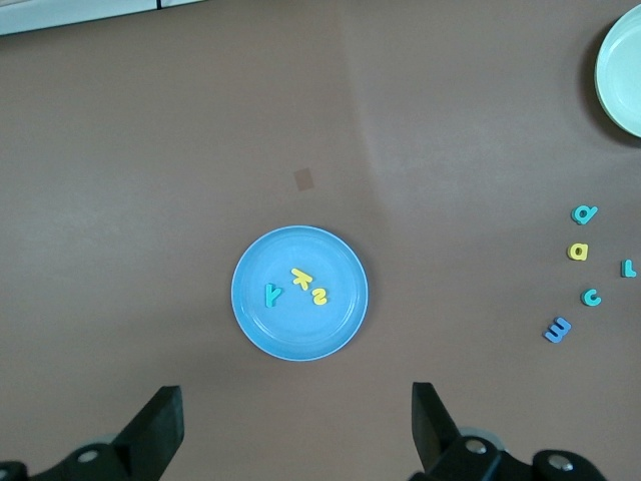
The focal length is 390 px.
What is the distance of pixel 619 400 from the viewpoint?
58.1 cm

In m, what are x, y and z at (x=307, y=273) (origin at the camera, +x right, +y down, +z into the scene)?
(-0.023, 0.042, 0.576)

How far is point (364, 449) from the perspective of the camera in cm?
59.3

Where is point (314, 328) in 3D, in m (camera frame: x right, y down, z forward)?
(-0.013, 0.124, 0.580)

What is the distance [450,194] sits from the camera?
574 millimetres

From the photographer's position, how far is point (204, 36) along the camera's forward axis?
0.57m

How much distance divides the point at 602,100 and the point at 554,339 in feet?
1.15

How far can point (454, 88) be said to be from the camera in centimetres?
56.6

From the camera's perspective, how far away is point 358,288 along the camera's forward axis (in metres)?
0.57

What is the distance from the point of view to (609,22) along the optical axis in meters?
0.56

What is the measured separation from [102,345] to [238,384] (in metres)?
0.22

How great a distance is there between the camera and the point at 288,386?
59.1 cm

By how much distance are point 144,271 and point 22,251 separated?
0.19m

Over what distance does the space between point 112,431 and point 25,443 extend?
13.9 cm

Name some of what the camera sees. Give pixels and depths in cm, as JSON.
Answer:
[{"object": "blue plate", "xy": [300, 331], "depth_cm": 58.1}]
